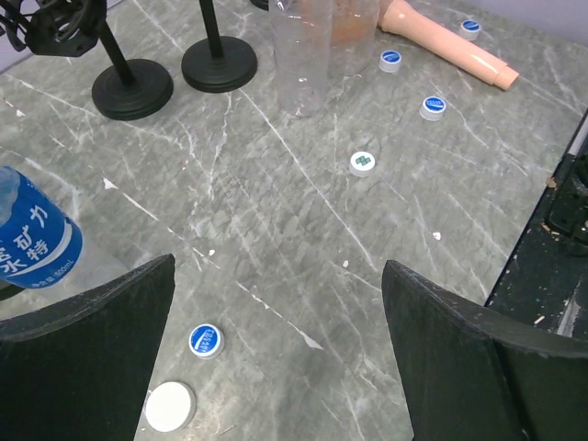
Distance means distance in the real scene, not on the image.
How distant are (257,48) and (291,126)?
0.556ft

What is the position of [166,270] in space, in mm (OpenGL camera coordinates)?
(-49, -18, -139)

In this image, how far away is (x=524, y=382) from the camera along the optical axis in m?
0.058

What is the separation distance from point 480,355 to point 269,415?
28.4cm

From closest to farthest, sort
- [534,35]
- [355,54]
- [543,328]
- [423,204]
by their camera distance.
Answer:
1. [543,328]
2. [423,204]
3. [355,54]
4. [534,35]

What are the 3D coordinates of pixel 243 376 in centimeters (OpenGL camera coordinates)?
(-4.5, -14.0, -32.6)

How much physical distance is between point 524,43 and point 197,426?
66.9 cm

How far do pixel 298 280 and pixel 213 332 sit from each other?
0.316 ft

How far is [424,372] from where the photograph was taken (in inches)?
3.98

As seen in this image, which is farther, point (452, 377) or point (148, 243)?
point (148, 243)

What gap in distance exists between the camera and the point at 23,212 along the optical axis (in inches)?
8.98

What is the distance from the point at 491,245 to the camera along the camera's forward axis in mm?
383

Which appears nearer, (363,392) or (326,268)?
(363,392)

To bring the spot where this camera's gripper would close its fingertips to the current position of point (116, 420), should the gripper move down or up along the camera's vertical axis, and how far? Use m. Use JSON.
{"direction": "down", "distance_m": 0.038}

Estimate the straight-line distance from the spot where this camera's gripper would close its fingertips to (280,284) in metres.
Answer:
0.223

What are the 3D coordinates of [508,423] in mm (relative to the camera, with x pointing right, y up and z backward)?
(40, -37, -66)

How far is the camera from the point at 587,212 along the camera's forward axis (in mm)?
388

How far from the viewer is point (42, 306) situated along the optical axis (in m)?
0.360

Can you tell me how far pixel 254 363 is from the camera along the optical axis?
331 millimetres

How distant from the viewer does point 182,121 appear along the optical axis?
1.567 feet

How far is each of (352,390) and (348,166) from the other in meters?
0.248

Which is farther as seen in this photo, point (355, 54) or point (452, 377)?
point (355, 54)

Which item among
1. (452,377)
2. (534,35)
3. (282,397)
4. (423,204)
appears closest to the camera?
(452,377)

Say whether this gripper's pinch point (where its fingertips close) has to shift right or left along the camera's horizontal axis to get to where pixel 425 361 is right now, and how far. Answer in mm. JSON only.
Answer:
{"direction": "right", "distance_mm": 43}

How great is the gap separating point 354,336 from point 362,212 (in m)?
0.137

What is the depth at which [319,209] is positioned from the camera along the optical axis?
1.341 feet

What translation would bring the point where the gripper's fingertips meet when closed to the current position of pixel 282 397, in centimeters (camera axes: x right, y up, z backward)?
(-0.3, -13.7, -16.8)
